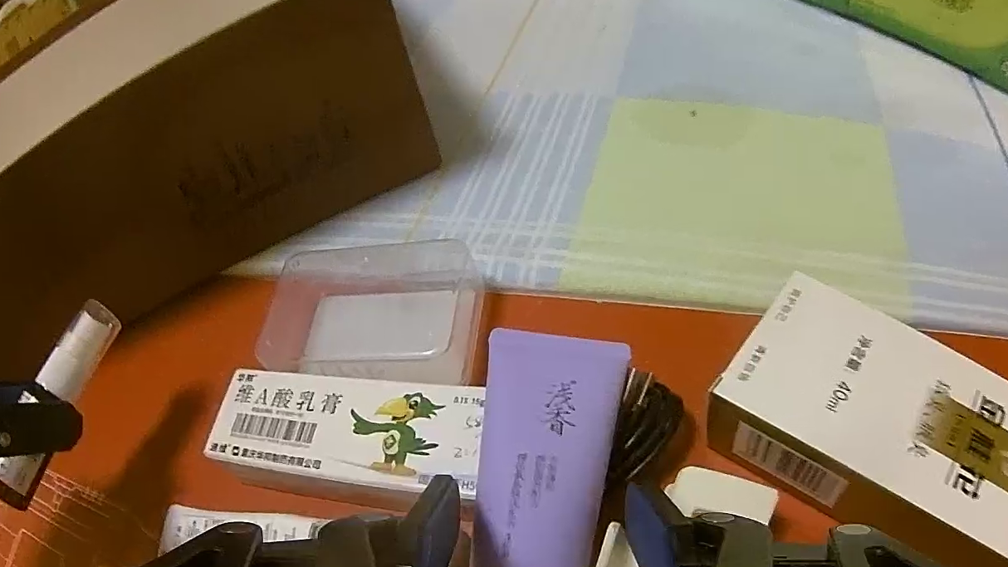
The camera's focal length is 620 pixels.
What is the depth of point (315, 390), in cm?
21.4
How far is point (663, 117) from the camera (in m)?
0.303
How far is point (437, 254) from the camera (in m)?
0.265
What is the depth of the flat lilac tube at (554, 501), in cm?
16.9
